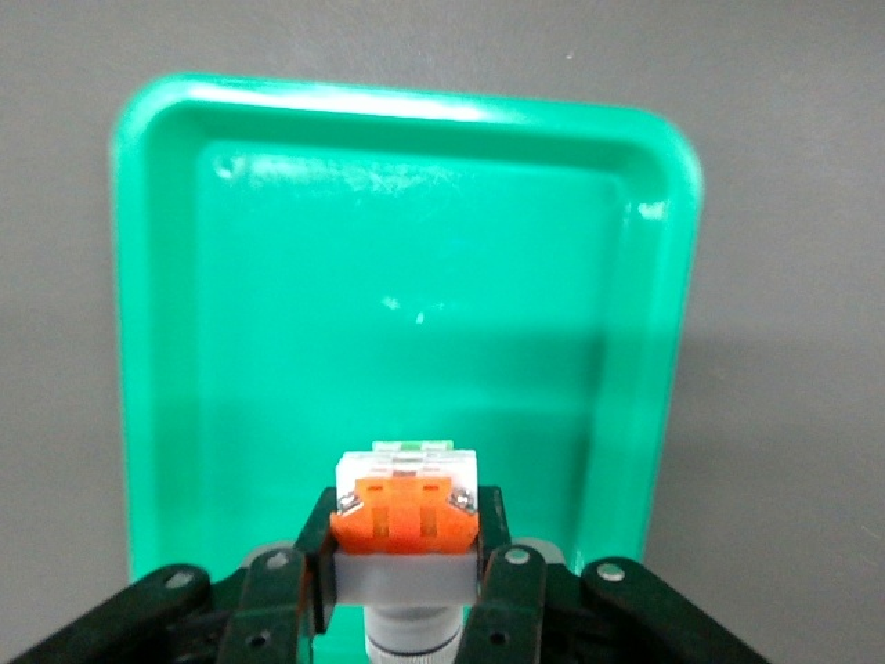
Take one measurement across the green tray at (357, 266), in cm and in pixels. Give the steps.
Physical span ~ 26.4 cm
Edge pixels: (122, 326), (679, 326)
Apparent span = 679 - 122 = 557 px
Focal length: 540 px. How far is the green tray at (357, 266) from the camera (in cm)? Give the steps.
Distance from the camera = focal length * physical span / apparent span = 540 * 26.4 / 557 = 25.6 cm
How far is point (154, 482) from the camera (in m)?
0.272
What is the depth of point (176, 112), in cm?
23.9
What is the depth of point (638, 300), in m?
0.254
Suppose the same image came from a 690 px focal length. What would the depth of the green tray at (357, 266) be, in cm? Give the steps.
Distance from the camera = focal length * physical span / apparent span = 690 * 26.4 / 557 = 32.7 cm
